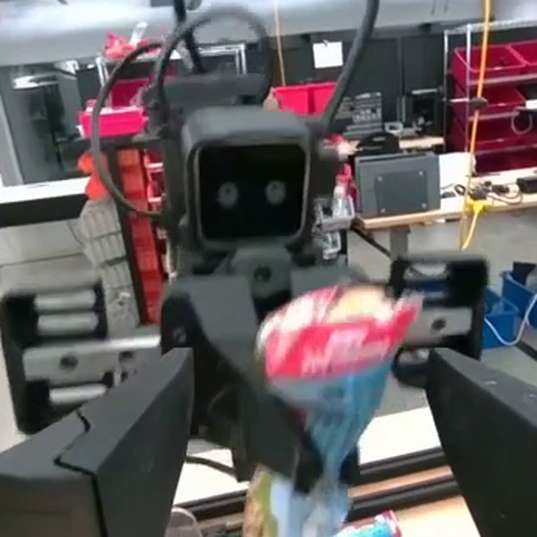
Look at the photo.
* **the bar at (331, 349) from gripper fingertips:** 7 mm
